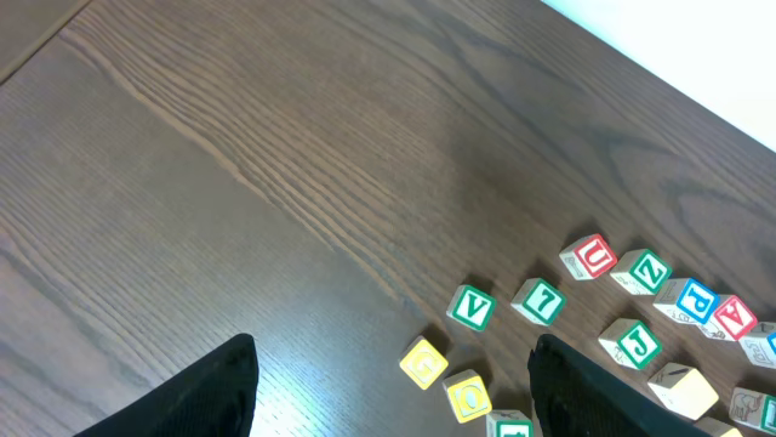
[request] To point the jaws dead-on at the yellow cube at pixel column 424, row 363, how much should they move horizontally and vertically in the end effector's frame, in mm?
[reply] 29 millimetres to the right; 179 millimetres down
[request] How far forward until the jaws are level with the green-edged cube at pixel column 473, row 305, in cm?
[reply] 19.8 centimetres
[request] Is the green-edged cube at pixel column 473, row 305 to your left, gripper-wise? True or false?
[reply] False
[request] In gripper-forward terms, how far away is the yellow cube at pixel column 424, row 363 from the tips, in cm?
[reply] 16.9 centimetres
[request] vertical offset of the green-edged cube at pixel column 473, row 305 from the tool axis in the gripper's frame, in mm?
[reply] 141 millimetres down
